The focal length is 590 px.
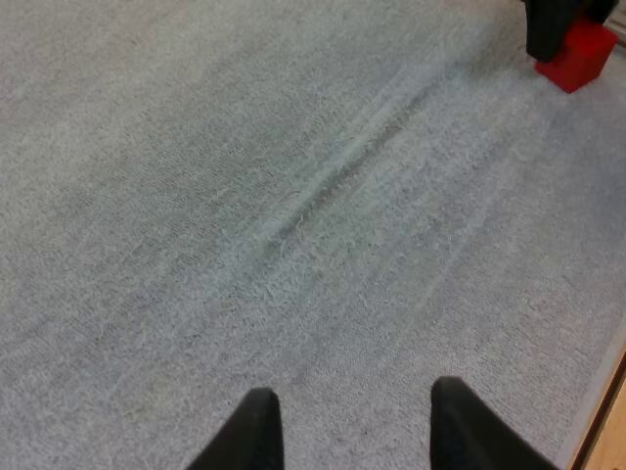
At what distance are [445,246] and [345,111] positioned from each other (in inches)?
5.16

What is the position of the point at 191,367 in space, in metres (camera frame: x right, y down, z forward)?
(-0.074, 0.068, 0.333)

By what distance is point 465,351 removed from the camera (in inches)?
13.52

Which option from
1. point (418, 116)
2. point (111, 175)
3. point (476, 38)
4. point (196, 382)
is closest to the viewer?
point (196, 382)

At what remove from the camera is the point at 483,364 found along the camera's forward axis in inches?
13.36

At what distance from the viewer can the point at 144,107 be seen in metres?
0.44

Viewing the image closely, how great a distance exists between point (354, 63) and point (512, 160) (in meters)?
0.14

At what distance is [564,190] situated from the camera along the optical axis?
1.335 feet

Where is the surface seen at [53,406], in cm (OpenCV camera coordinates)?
(-14.4, 8.6, 31.9)

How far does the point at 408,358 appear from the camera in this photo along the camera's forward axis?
34.0 cm

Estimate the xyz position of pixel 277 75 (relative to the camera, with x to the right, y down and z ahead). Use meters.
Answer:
(-0.036, -0.129, 0.456)

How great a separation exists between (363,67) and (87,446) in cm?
32.5

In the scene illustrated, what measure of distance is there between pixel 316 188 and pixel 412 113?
0.327ft

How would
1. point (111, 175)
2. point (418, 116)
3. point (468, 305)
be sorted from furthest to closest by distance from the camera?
1. point (418, 116)
2. point (111, 175)
3. point (468, 305)

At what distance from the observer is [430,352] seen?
34.2cm

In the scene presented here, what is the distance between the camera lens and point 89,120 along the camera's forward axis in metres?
0.43

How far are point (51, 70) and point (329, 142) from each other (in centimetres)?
21.8

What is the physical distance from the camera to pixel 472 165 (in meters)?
0.42

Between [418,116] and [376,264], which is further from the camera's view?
[418,116]

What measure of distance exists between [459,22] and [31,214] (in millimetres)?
358

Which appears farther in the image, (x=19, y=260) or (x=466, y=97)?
(x=466, y=97)

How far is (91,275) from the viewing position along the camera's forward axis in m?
0.36

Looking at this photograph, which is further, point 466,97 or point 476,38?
point 476,38
